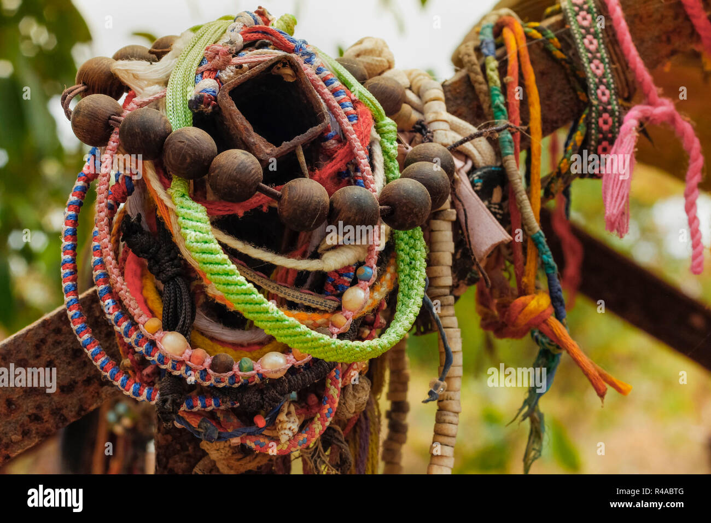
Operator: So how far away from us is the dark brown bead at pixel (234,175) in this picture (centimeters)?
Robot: 17.8 centimeters.
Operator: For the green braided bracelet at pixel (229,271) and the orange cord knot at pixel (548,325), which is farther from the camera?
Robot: The orange cord knot.
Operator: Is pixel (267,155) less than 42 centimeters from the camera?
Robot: Yes.
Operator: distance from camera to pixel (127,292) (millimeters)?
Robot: 197 millimeters.
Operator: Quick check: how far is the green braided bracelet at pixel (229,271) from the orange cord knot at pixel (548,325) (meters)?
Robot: 0.097 meters.
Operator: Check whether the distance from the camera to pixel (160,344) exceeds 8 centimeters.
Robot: Yes.
